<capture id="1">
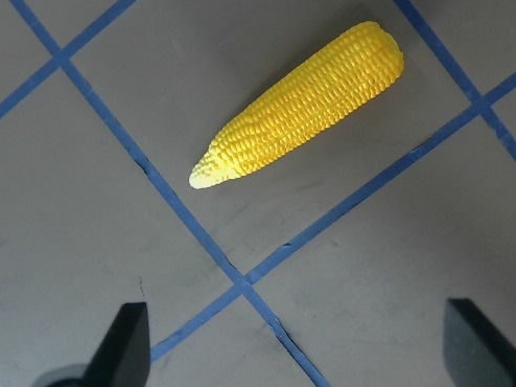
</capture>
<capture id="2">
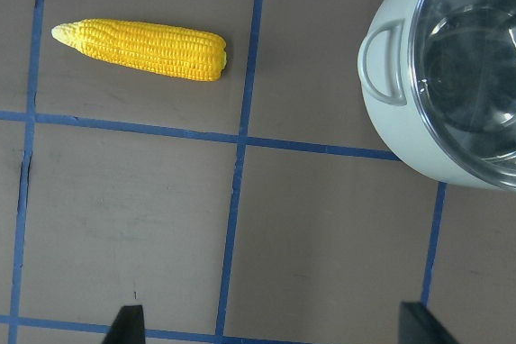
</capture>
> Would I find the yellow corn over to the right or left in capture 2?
left
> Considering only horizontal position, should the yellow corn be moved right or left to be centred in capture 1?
left
